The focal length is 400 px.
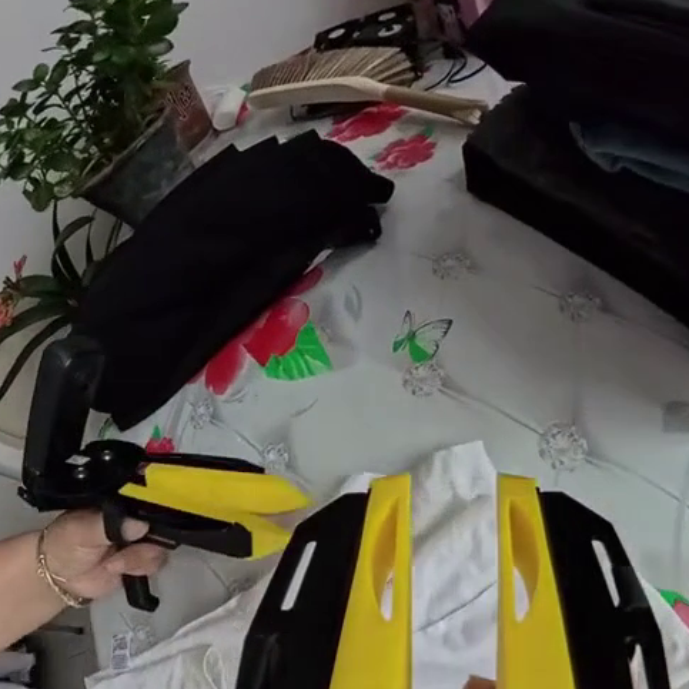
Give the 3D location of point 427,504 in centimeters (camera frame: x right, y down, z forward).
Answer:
(5.6, 10.9, 26.0)

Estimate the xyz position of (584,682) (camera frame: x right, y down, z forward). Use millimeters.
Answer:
(38, 53, 41)

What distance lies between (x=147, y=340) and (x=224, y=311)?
0.280 feet

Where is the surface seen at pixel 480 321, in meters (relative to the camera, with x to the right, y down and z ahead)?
(0.109, -0.022, 0.326)

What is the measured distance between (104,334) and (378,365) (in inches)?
11.28

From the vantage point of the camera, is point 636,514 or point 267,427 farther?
point 267,427

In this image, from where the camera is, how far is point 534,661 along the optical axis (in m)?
0.047

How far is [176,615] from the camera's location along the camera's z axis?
12.12 inches

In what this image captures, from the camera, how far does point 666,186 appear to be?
224 millimetres

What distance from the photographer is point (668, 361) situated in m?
0.240

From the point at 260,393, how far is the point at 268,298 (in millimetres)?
100

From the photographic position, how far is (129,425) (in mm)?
466

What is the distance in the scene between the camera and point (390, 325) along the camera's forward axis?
364mm

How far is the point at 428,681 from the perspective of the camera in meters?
0.186

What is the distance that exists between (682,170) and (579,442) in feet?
0.668

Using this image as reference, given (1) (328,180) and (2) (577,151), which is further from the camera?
(1) (328,180)

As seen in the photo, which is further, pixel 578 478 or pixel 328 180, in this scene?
pixel 328 180

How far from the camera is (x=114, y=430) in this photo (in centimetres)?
48.8

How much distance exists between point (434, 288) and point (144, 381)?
0.319 m

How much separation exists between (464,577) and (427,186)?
409 millimetres

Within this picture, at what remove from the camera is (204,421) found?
41.2cm

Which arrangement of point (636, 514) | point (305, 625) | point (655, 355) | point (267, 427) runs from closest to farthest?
1. point (305, 625)
2. point (636, 514)
3. point (655, 355)
4. point (267, 427)

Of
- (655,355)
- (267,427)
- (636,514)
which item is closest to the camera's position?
(636,514)
